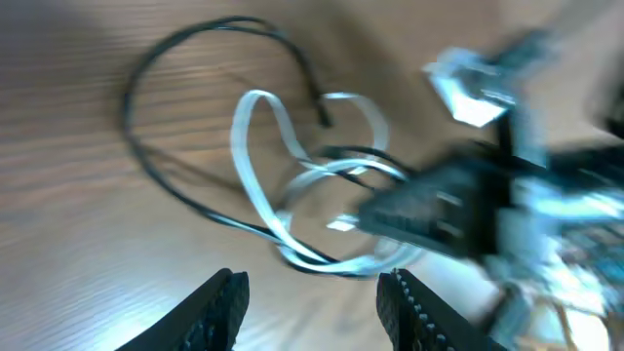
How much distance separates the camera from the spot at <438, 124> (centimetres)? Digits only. 52.0
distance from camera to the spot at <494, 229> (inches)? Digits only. 7.0
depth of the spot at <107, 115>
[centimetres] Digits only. 25.5
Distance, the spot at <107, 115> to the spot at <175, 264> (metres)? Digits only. 0.135
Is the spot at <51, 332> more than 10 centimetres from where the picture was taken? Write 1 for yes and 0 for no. 1
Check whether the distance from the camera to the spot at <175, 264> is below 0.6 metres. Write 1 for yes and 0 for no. 1
